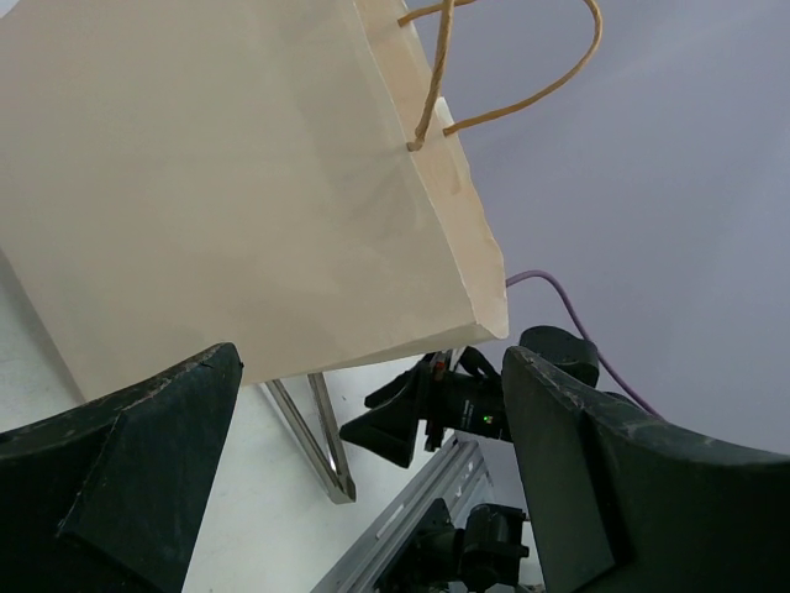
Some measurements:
1. Distance from the jaw tips to the bag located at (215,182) along the approach axis?
Approx. 13.5 centimeters.
2. How big is the sideways gap from the hand to the bag, and which way?
Left 8.9 centimeters.
